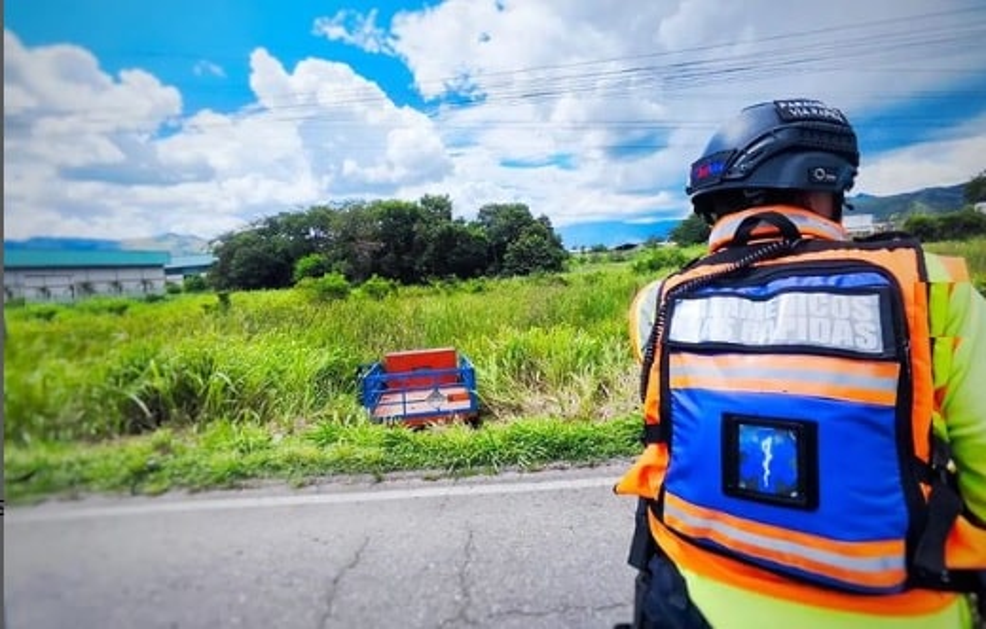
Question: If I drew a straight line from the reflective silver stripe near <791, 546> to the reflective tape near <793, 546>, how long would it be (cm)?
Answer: 0.2cm

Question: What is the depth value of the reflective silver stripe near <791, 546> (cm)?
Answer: 76.0cm

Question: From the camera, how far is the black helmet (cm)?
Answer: 95.0cm

